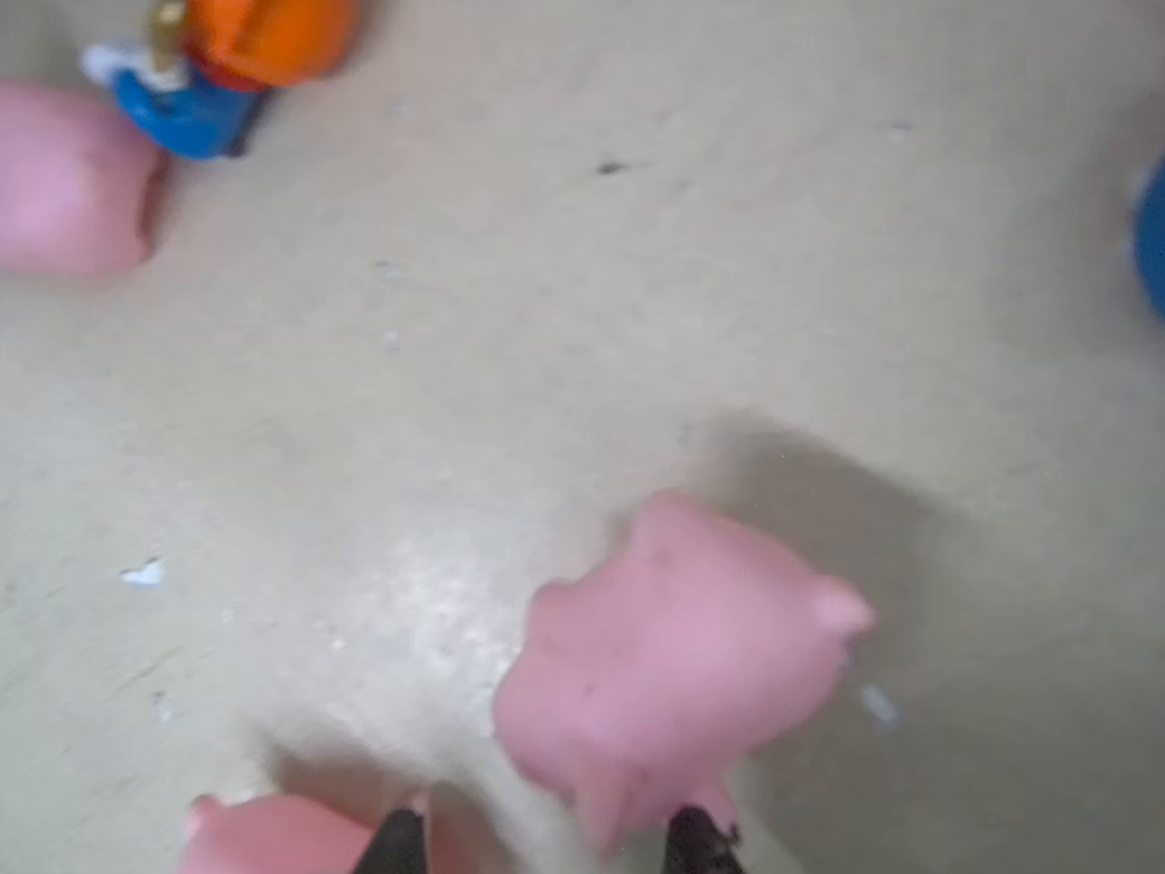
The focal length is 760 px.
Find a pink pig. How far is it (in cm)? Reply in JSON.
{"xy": [682, 653], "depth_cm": 8.7}
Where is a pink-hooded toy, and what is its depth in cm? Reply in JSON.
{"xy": [25, 158], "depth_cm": 12.4}
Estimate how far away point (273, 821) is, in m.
0.116
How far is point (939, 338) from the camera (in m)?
0.105
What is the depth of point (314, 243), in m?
0.134
